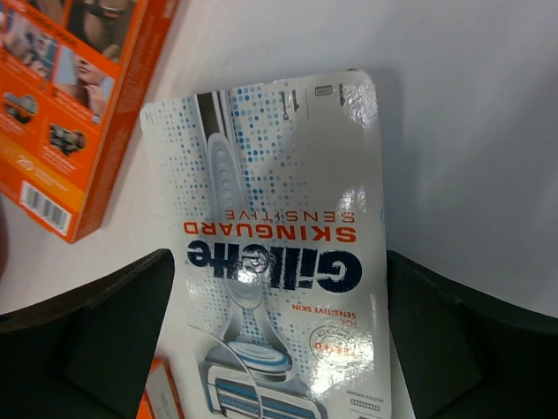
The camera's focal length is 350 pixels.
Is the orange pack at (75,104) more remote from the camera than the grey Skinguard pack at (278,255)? yep
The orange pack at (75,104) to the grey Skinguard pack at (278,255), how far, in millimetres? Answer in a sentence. The Euclidean distance from the orange pack at (75,104) to the grey Skinguard pack at (278,255) measures 123 mm.
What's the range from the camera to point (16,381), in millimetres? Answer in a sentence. From the lens, point (16,381) is about 61 mm away.
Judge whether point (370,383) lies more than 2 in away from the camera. yep
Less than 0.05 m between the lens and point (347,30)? nope
